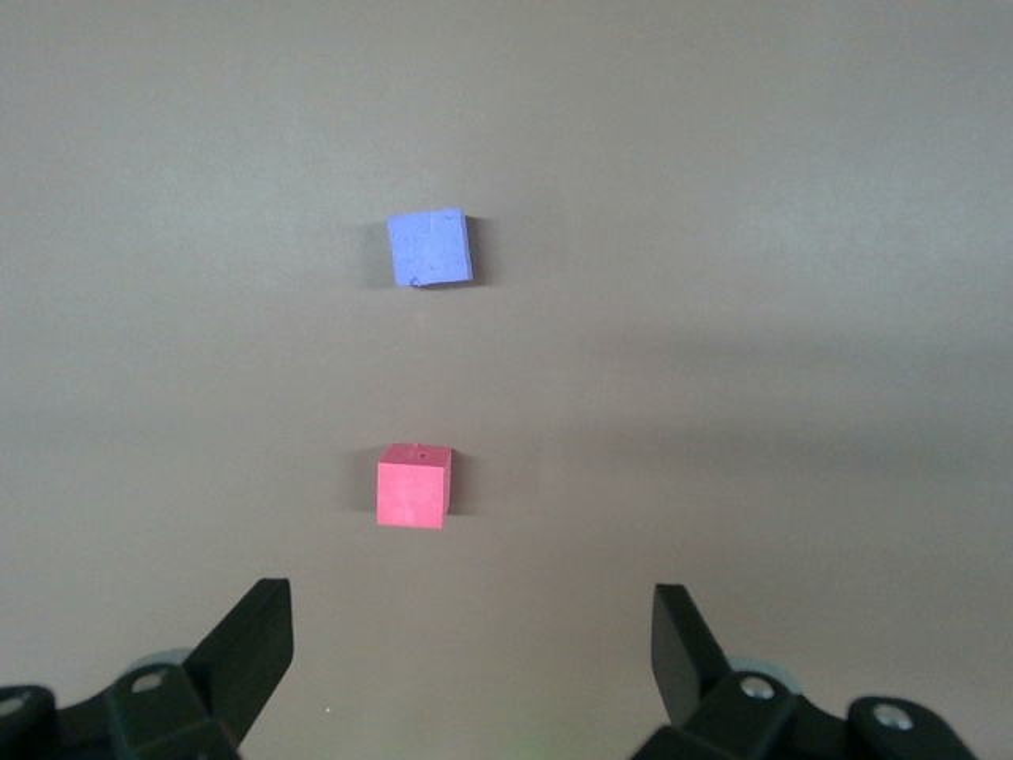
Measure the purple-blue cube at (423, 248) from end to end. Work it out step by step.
True span ≈ 6.3 cm
Endpoints: (392, 252), (468, 243)
Apparent span = √((468 − 392)² + (252 − 243)²) = 77 px
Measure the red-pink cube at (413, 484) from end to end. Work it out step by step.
True span ≈ 7.8 cm
Endpoints: (410, 527), (416, 444)
Apparent span = √((416 − 410)² + (527 − 444)²) = 83 px
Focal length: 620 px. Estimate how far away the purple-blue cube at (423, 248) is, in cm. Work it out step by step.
Distance = focal length × true span / apparent span = 620 × 6.3 / 77 = 50.7 cm
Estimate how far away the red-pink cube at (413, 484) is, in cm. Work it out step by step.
Distance = focal length × true span / apparent span = 620 × 7.8 / 83 = 58.3 cm
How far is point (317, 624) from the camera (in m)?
0.637
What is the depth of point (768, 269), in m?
0.567
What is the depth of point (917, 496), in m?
0.606
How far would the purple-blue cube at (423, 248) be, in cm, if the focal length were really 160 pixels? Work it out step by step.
Distance = focal length × true span / apparent span = 160 × 6.3 / 77 = 13.1 cm
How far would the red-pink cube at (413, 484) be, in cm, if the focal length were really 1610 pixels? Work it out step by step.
Distance = focal length × true span / apparent span = 1610 × 7.8 / 83 = 151.3 cm
